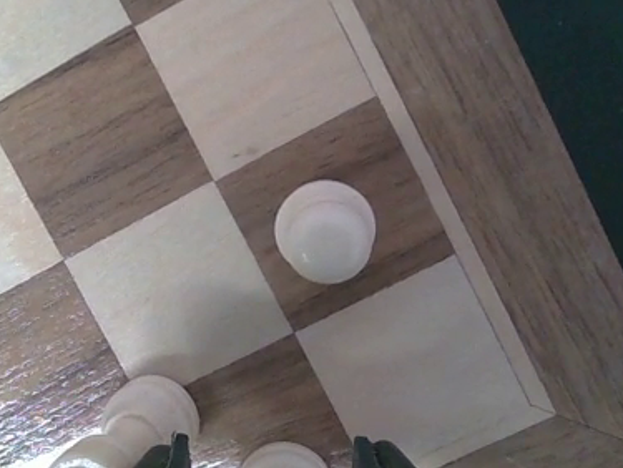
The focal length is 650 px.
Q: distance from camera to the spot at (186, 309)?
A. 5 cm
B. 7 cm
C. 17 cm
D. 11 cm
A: D
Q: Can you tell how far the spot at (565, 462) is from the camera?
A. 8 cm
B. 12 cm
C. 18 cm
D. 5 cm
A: B
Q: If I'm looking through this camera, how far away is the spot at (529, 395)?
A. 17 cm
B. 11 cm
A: B
